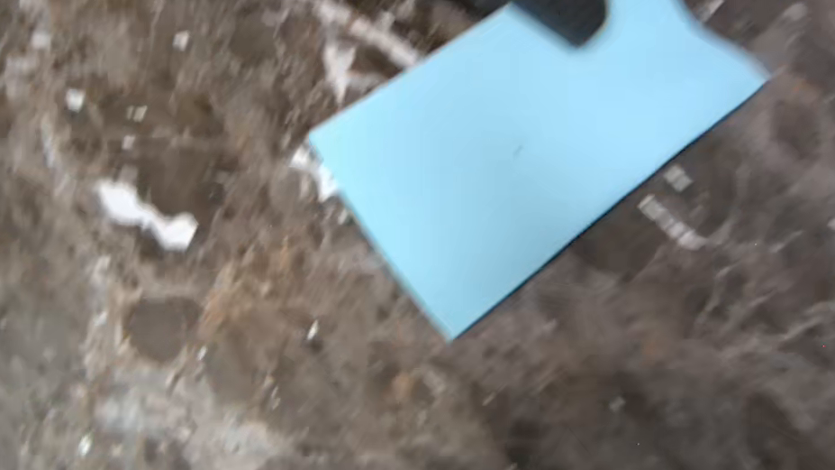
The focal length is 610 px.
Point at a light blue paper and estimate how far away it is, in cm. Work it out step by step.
Position in the image: (494, 150)
Opposite edges: (465, 33), (608, 208)
Apparent size = √((608 − 465)² + (208 − 33)²) = 226 px
Physical size ≈ 5.9 cm
Depth = focal length × physical size ÷ apparent size = 610 × 5.9 ÷ 226 = 15.9 cm
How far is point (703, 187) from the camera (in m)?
0.164
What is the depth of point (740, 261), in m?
0.153
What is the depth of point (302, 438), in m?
0.130
